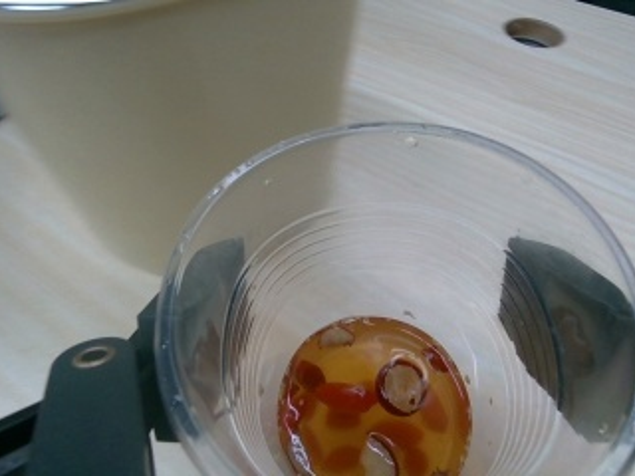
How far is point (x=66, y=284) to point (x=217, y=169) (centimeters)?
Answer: about 10.3cm
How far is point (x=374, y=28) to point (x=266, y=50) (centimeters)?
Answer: about 25.0cm
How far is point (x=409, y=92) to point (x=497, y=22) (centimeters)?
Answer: about 13.5cm
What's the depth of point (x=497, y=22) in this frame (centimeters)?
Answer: about 35.6cm
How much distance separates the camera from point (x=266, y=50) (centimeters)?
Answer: about 13.2cm
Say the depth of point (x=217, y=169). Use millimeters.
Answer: about 157mm
